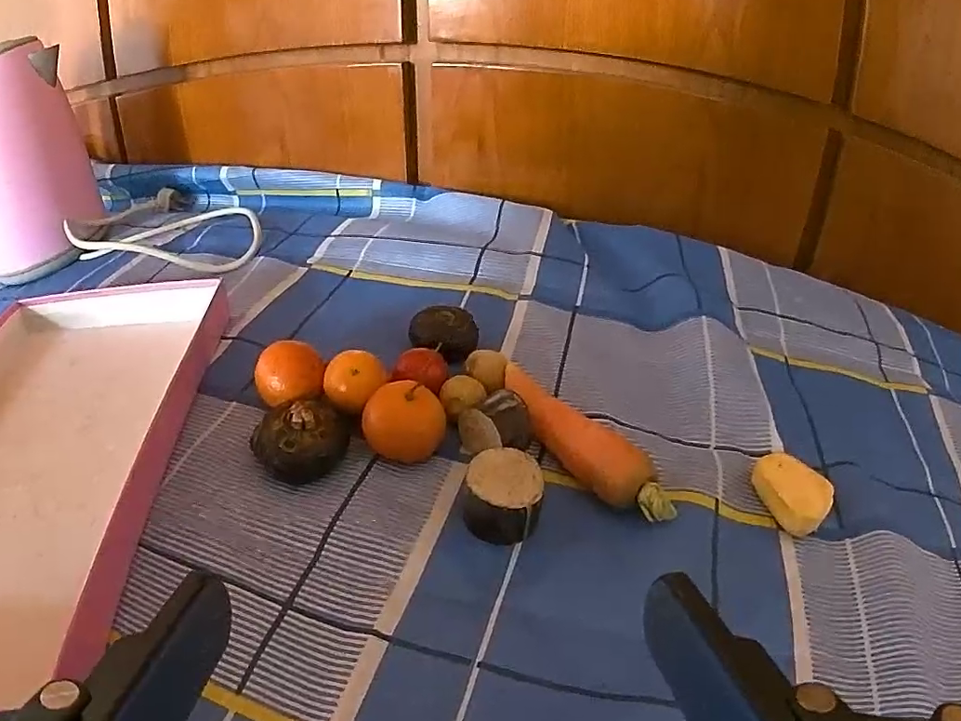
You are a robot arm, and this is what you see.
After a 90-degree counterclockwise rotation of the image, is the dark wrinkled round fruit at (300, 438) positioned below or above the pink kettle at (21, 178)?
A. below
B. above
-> B
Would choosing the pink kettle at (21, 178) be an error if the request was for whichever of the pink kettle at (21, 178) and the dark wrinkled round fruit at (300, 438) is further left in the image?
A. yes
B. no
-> B
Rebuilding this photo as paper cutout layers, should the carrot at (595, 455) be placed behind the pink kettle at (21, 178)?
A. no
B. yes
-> A
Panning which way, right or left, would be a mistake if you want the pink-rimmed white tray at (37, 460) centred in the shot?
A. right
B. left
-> A
